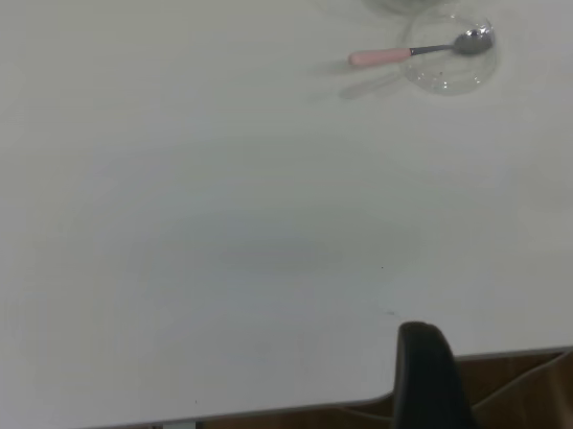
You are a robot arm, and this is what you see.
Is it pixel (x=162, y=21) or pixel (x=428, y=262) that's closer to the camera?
pixel (x=428, y=262)
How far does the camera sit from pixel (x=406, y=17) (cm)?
59.6
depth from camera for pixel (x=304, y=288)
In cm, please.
47.9
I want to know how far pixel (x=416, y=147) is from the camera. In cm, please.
53.3
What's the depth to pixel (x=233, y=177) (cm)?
52.4
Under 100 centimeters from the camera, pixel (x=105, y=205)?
yep
